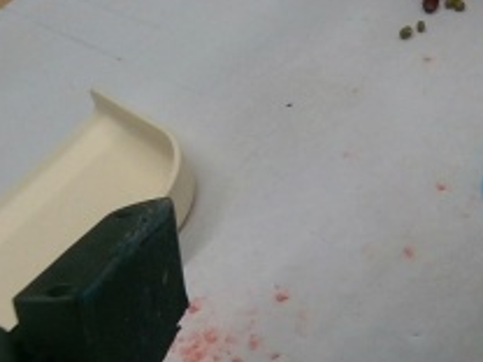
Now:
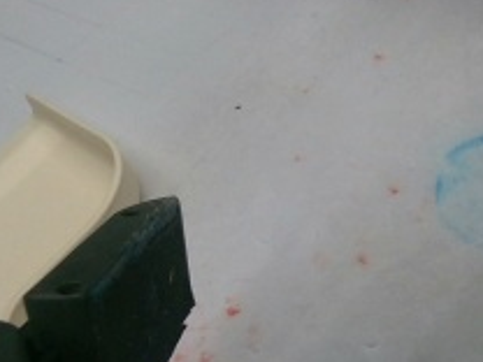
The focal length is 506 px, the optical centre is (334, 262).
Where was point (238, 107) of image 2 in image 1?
[289, 105]
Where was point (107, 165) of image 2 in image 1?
[166, 157]
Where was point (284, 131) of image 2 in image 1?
[334, 128]
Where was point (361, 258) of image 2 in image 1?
[407, 251]
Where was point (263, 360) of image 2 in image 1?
[310, 345]
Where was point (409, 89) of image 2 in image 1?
[458, 90]
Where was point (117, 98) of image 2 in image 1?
[173, 95]
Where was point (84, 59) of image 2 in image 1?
[143, 58]
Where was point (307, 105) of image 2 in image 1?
[357, 104]
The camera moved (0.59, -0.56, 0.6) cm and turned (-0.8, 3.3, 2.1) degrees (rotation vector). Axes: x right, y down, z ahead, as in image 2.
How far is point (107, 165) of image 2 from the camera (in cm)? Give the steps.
In image 1: (166, 157)
Lens distortion: small
Corrected for the turn = (166, 157) rotated by (0.8, -3.3, -2.1) degrees = (128, 154)
Disparity in x = 128 - 107 = 21 px
Pixels from centre = 128 - 334 = -206 px
Depth = (focal length * move right - pixels from centre * move ahead) / disparity = (506 * 0.59 - (-206) * 0.6) / 21 = (298.54 - (-123.6)) / 21 = 422.14 / 21 = 20.1 cm
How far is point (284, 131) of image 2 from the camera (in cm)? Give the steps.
In image 1: (334, 128)
Lens distortion: small
Corrected for the turn = (334, 128) rotated by (0.8, -3.3, -2.1) degrees = (300, 121)
Disparity in x = 300 - 284 = 16 px
Pixels from centre = 300 - 334 = -34 px
Depth = (focal length * move right - pixels from centre * move ahead) / disparity = (506 * 0.59 - (-34) * 0.6) / 16 = (298.54 - (-20.4)) / 16 = 318.94 / 16 = 19.9 cm
